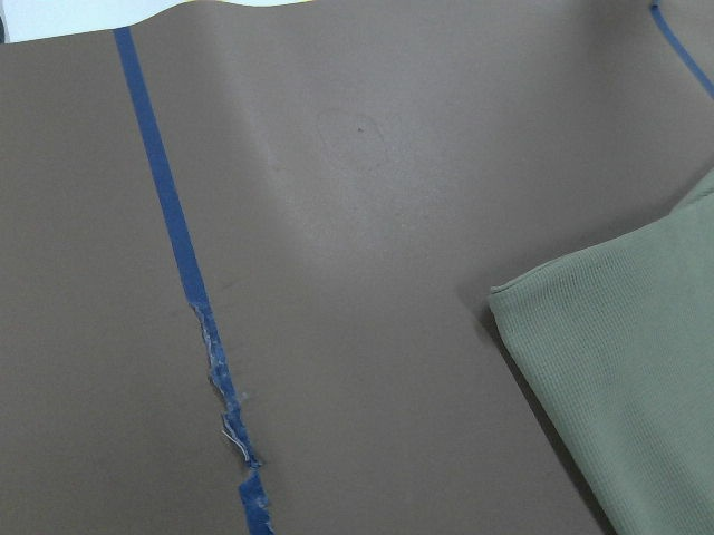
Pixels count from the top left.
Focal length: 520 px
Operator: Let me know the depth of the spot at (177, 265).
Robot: 27.2 centimeters
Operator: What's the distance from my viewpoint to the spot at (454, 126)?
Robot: 34.1 centimeters
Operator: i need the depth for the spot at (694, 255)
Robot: 32.3 centimeters
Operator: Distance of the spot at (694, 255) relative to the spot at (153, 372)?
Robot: 32.2 centimeters
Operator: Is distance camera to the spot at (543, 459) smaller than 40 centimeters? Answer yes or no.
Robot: Yes
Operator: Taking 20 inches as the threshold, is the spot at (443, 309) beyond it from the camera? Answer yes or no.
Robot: No
